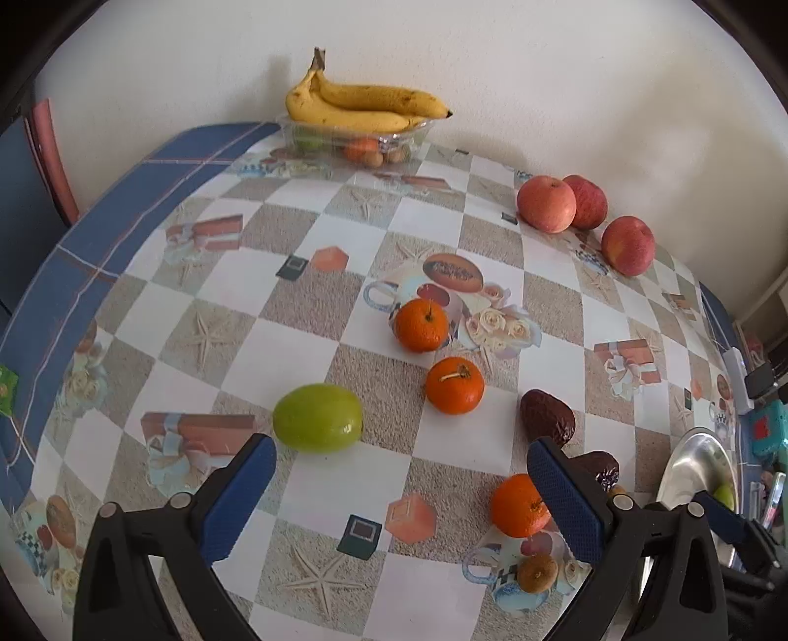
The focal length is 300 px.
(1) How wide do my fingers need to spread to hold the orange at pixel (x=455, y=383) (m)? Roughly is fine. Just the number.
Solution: 0.04
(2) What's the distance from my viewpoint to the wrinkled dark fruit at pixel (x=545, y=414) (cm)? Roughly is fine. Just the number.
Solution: 17
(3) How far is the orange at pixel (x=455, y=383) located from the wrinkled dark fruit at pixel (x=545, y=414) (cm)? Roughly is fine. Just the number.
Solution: 6
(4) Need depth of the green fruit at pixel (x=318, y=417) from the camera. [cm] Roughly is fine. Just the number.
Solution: 15
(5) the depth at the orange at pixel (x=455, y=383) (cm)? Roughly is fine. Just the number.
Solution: 17
